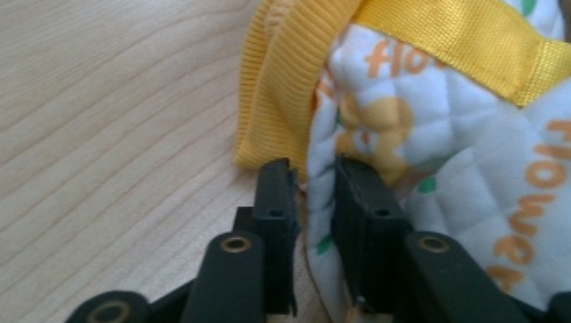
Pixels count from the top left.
Prompt: Straight-line distance, the garment at (463, 151) to point (553, 241)?
Response: about 2.2 centimetres

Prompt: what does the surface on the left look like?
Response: it's pale with thin, wavy wood-grain lines running across it.

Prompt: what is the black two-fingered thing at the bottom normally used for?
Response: gripping and picking things up

Prompt: what is distance of the garment at (463, 151) to the camera
Response: about 7.5 centimetres

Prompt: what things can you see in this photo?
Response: a quilted fabric item with yellow trim, a black gripper, a wood-grain surface

